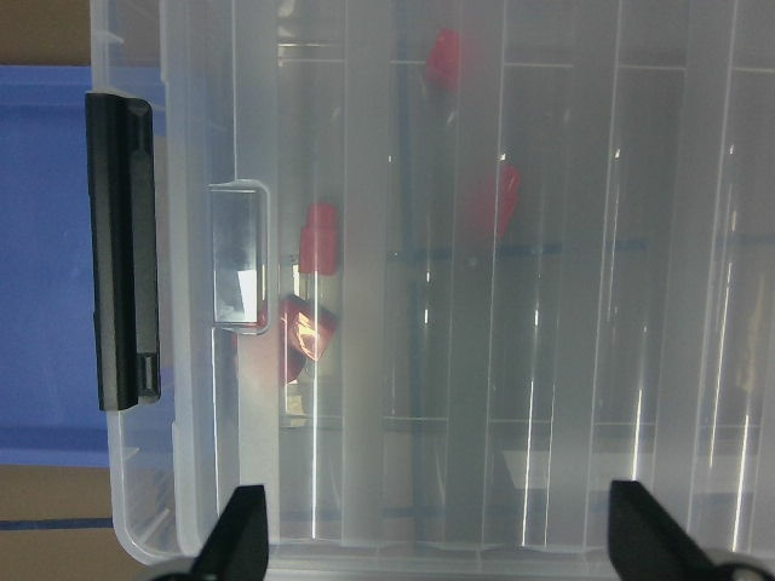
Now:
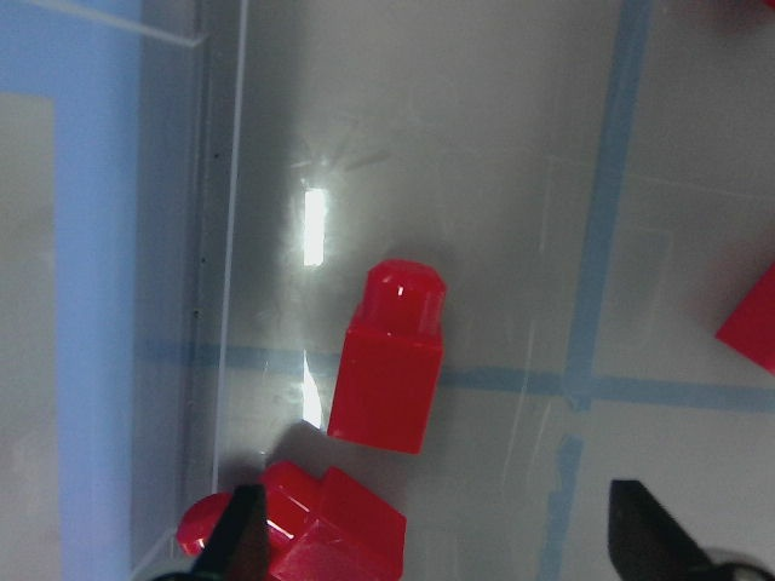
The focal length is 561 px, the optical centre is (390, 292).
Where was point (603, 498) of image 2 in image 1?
[431, 309]
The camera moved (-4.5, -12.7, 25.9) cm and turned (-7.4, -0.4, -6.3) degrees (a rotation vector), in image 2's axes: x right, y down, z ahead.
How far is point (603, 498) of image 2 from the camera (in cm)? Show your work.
Match in image 1: (431, 309)
Lens distortion: small
With the camera's turn undone = (431, 309) rotated by (7.4, 0.4, 6.3) degrees = (437, 241)
Disparity in y = 241 - 498 = -257 px
Pixels from centre = 241 - 292 = -51 px
Depth = (focal length * move down - pixels from centre * move ahead) / disparity = (561 * (-12.7) - (-51) * 25.9) / (-257) = (-7124.7 - (-1320.9)) / (-257) = -5803.8 / (-257) = 22.6 cm
